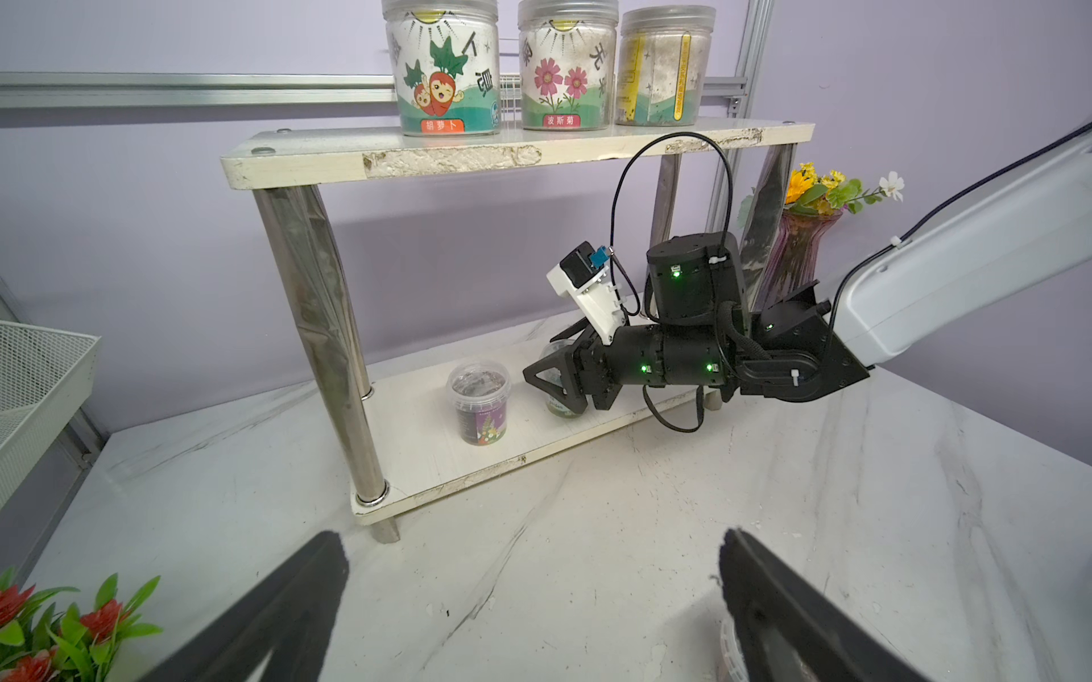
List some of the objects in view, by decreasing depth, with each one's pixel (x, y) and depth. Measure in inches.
yellow flower bouquet: [808, 193]; 22.7 in
red artificial flower: [101, 623]; 9.4 in

